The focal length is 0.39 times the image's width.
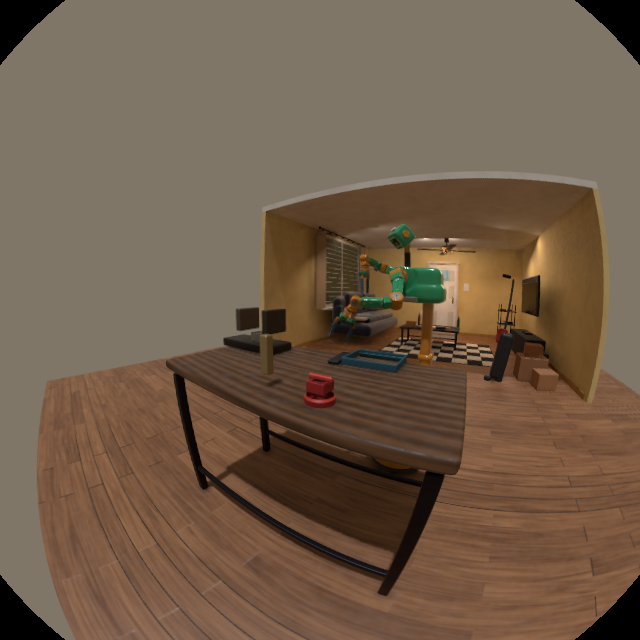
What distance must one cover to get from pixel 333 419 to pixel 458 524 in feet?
3.77

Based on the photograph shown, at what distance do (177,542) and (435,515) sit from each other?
4.577 ft

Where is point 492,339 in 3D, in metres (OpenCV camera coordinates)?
(4.979, 0.563, 5.901)

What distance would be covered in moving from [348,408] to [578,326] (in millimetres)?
3982

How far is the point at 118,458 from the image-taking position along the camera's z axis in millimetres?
1225

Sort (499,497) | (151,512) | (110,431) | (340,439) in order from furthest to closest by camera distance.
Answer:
(110,431) > (499,497) > (151,512) > (340,439)

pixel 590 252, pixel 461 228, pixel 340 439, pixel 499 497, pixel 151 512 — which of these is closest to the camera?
pixel 340 439

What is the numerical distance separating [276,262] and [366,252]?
14.808 ft

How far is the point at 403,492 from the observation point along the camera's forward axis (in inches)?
47.85

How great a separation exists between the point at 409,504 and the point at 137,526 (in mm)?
1566

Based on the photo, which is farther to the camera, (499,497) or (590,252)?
(590,252)

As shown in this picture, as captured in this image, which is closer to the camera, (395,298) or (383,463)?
(395,298)

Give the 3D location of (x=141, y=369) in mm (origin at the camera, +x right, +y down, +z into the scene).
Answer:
(-2936, 814, 3263)

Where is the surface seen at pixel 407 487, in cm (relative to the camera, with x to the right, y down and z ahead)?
(56.0, 107.2, 125.6)

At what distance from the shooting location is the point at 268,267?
4352 mm

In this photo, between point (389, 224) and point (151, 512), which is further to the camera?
point (389, 224)

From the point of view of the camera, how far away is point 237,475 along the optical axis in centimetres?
137.3

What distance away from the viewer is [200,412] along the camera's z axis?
7.234 feet

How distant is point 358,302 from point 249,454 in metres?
1.39

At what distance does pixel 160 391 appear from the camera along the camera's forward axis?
8.429ft

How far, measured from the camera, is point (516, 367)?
2.93m

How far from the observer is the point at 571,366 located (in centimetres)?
227.6

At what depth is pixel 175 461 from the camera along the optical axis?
139.3 cm
